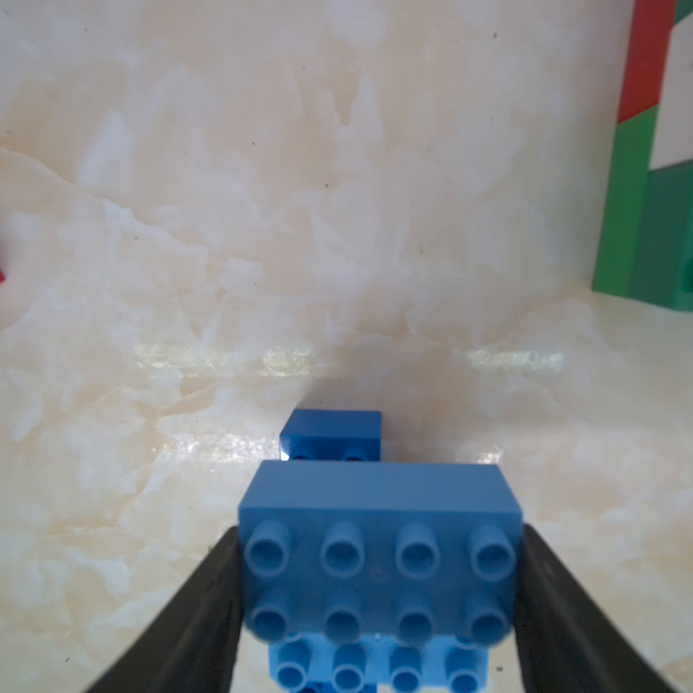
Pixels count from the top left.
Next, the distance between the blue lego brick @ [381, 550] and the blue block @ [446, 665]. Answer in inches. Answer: About 1.5 inches
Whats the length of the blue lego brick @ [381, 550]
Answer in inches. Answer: About 2.2 inches
